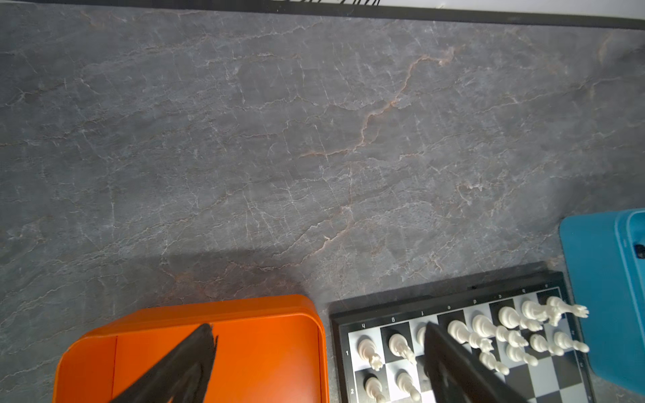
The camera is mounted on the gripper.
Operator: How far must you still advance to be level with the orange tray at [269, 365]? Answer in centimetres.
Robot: 6.8 cm ahead.
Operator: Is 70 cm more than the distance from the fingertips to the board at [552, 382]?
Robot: Yes
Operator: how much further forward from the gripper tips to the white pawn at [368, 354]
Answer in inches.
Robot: About 2.5 in along the axis.
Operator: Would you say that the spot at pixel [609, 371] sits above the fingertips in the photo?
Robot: No.
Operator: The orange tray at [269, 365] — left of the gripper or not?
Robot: Yes
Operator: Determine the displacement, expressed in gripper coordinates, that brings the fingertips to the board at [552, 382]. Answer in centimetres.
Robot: Shift 25.0 cm right, 17.9 cm down and 7.1 cm forward.
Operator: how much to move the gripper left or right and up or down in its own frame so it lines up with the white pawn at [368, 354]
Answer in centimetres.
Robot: Go 4.5 cm right and 11.8 cm down.
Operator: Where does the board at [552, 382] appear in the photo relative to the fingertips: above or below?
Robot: The board at [552, 382] appears below the fingertips in the photo.
